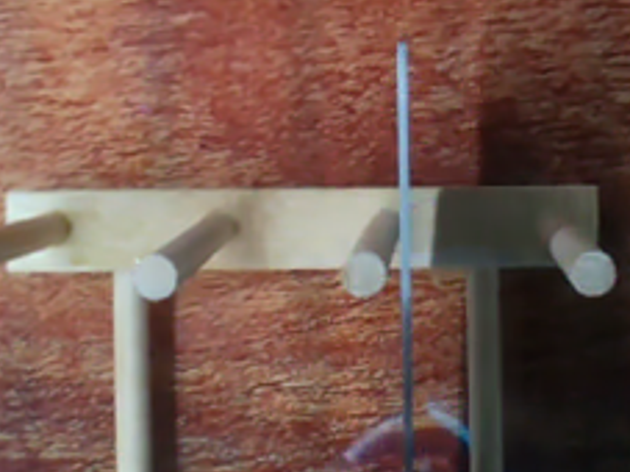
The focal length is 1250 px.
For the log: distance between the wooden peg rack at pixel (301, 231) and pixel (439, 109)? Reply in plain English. A string stretched from the wooden peg rack at pixel (301, 231) to pixel (439, 109) would measure 5.1 cm.
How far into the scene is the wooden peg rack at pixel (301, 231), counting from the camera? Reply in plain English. The camera sees the wooden peg rack at pixel (301, 231) at a depth of 33.5 cm.
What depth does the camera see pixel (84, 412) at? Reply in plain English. In camera coordinates, pixel (84, 412) has a depth of 35.8 cm.
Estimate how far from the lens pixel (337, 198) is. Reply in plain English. The image puts pixel (337, 198) at a depth of 33.4 cm.
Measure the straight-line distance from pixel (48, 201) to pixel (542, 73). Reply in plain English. The vector from pixel (48, 201) to pixel (542, 73) has a length of 13.8 cm.
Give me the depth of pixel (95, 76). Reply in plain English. The distance between the lens and pixel (95, 76) is 35.1 cm.
